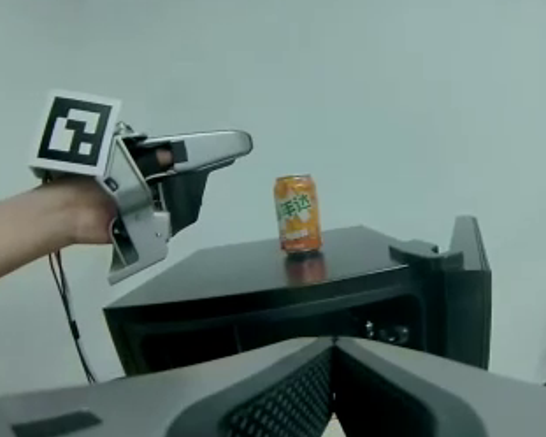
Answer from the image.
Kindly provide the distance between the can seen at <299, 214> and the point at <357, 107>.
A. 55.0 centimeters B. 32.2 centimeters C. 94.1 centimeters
A
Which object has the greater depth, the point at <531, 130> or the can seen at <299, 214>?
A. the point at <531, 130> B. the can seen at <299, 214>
A
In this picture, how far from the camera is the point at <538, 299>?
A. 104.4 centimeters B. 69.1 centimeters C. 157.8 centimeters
B
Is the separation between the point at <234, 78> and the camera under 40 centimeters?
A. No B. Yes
A
